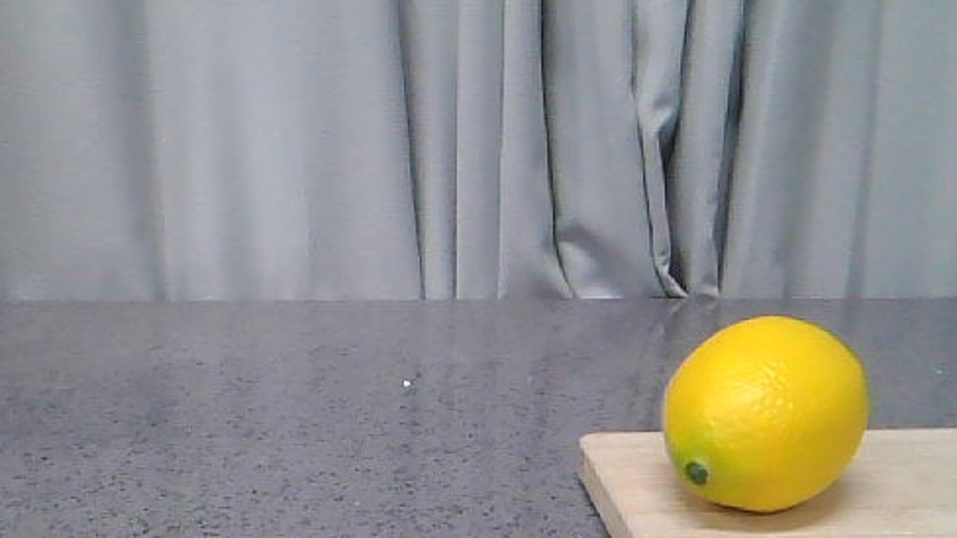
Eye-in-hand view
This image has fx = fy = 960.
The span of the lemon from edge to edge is 2.8 inches.
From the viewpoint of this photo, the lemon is 12.9 inches away.
